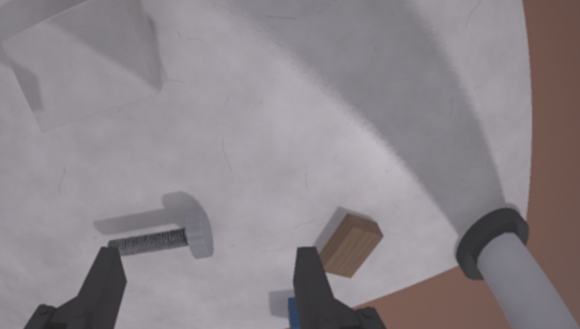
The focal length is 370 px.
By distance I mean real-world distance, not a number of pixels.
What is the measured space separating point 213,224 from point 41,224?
0.536ft

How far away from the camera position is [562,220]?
1745 millimetres

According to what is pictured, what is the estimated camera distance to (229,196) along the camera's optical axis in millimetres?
294

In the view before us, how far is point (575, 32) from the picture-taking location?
3.891 ft

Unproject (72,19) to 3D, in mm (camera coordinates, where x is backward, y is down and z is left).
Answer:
(-175, -85, 121)

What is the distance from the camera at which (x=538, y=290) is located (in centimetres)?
27.2

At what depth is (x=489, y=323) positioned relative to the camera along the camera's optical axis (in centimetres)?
216.8

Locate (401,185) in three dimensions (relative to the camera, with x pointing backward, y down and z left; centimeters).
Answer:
(-31.3, 1.8, -9.7)

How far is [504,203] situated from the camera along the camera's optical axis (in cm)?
34.5

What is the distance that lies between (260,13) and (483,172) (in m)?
0.243

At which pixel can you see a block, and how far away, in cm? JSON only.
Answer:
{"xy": [350, 245], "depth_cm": 31.4}

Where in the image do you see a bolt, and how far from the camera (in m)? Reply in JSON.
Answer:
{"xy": [172, 239], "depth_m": 0.277}

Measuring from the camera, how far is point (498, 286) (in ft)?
1.025

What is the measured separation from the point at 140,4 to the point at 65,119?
0.088 metres

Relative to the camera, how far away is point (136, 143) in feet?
0.847
